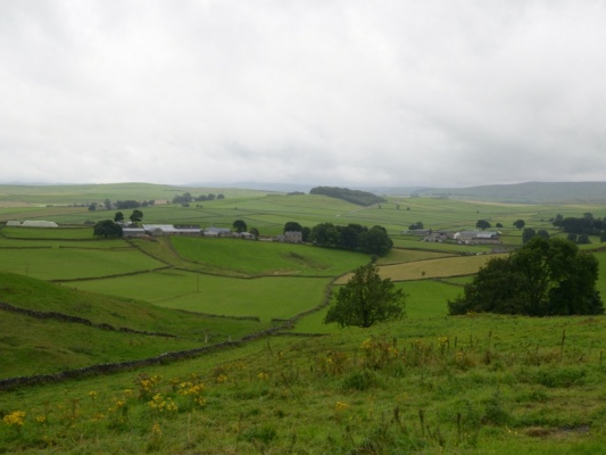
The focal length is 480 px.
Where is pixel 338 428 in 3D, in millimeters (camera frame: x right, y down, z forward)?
(858, 4864, 11525)

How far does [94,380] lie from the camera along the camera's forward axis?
89.5 ft

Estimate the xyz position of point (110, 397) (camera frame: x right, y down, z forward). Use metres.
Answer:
(-8.07, 7.16, 20.30)

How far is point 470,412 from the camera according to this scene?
37.0 feet

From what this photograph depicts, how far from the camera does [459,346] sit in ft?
69.3

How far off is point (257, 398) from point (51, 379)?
16398 mm

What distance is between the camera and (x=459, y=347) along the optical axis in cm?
2071

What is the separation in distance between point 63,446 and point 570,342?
18838 mm

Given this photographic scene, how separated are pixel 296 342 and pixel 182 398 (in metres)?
15.4

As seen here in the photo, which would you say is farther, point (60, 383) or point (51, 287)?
point (51, 287)

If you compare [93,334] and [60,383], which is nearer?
[60,383]

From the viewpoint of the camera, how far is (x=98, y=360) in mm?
32882

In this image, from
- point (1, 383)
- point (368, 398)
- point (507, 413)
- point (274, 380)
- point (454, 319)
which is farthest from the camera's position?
point (454, 319)

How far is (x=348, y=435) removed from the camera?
10652 millimetres

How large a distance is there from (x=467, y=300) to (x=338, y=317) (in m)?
12.7

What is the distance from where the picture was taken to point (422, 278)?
251 ft

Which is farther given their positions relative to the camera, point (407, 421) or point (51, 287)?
point (51, 287)

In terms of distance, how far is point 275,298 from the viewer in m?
66.8

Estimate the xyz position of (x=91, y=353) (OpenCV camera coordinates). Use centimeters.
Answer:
(-1485, 885, 3397)

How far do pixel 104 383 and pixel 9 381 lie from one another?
4.53m

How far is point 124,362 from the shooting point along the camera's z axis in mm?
30650

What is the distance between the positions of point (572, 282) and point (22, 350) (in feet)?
152

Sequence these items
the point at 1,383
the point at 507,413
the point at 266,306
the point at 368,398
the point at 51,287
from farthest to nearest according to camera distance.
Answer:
1. the point at 266,306
2. the point at 51,287
3. the point at 1,383
4. the point at 368,398
5. the point at 507,413
